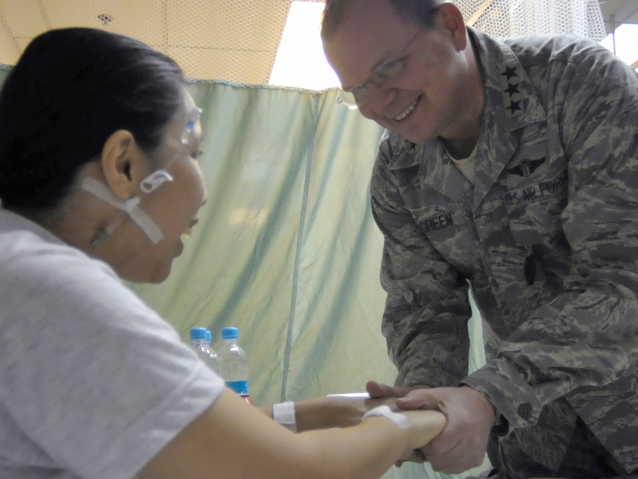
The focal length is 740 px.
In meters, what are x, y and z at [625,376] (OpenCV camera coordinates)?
(0.63, 0.28, 1.52)

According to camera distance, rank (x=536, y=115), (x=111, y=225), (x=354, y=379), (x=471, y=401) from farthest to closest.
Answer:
(x=354, y=379) → (x=536, y=115) → (x=471, y=401) → (x=111, y=225)

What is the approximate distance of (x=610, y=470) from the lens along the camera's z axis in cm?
166

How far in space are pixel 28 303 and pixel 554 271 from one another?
1.22 m

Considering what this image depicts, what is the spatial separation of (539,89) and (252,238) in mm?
1186

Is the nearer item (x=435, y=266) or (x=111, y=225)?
(x=111, y=225)

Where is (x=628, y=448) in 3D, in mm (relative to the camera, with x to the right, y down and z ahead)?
(651, 441, 1541)

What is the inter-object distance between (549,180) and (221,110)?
1.33m

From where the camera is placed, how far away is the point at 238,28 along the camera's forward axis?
105 inches

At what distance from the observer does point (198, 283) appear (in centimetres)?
247

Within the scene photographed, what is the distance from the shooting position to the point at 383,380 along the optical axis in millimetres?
2538

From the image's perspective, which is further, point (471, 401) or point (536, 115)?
point (536, 115)

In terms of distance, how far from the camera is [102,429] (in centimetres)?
68

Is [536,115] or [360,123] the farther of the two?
[360,123]

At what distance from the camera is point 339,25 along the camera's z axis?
1616 millimetres

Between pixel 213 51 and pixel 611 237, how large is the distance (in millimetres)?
1672

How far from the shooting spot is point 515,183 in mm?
1624

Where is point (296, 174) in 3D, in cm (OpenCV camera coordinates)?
(-8, -23, 262)

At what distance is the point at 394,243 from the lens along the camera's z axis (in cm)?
187

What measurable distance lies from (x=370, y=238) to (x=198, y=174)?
1.55 m

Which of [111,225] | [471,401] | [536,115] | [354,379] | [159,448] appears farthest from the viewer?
[354,379]

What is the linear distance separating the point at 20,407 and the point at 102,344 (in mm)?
99

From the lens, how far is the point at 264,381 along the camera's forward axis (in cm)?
247
